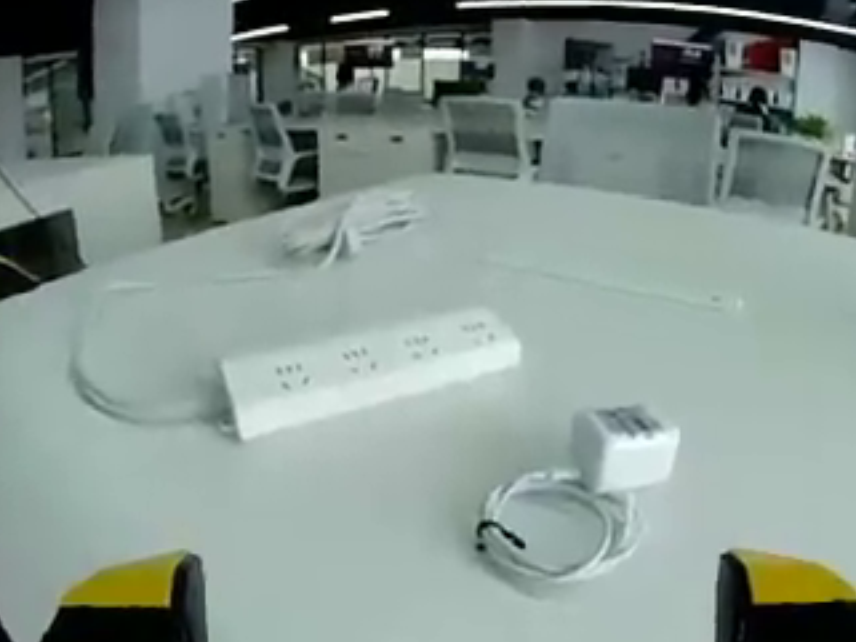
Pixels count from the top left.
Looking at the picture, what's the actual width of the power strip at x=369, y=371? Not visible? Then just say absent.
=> about 5.0 centimeters
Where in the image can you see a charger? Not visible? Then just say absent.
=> x=625, y=446
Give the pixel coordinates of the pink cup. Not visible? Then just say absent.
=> absent
